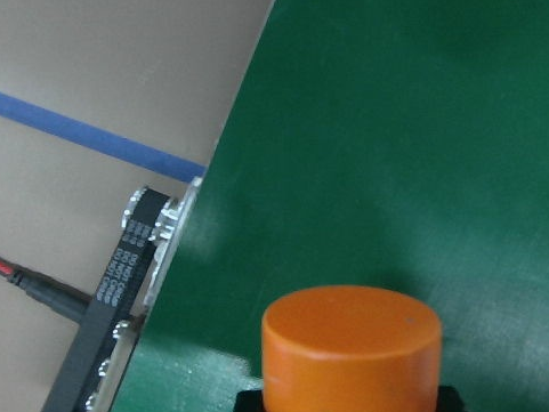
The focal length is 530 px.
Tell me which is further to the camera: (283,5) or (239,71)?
(239,71)

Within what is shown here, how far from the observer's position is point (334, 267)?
178 mm

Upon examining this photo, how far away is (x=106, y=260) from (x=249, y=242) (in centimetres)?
10.5

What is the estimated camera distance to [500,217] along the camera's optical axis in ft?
0.569

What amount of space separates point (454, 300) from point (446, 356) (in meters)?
0.020

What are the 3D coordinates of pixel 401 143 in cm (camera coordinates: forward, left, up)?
(17.4, -4.2, 2.1)

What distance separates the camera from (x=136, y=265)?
0.674 ft

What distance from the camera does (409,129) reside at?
0.571 ft

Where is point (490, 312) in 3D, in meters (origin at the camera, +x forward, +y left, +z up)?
(0.175, -0.073, -0.036)

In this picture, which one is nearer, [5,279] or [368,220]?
[368,220]

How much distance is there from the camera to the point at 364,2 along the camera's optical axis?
0.173 m

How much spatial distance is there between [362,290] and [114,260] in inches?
3.88

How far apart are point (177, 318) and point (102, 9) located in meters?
0.151

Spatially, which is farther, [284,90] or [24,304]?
[24,304]

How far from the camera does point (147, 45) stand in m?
0.249

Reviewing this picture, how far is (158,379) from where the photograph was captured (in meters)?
0.182

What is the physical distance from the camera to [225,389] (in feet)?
0.596

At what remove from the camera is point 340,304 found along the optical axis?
155mm

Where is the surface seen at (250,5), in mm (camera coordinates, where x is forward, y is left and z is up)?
(246, 11, 91)

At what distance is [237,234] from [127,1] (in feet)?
0.443

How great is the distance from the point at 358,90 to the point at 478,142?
0.043 m
